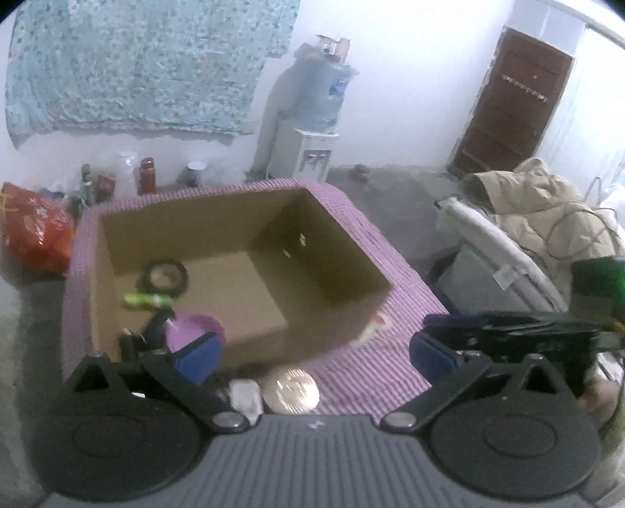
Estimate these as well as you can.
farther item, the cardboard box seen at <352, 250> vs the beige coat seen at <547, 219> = the beige coat
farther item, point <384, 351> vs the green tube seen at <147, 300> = point <384, 351>
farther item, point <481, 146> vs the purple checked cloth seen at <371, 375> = point <481, 146>
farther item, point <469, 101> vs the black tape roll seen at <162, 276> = point <469, 101>
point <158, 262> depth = 389 mm
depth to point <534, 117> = 2018 mm
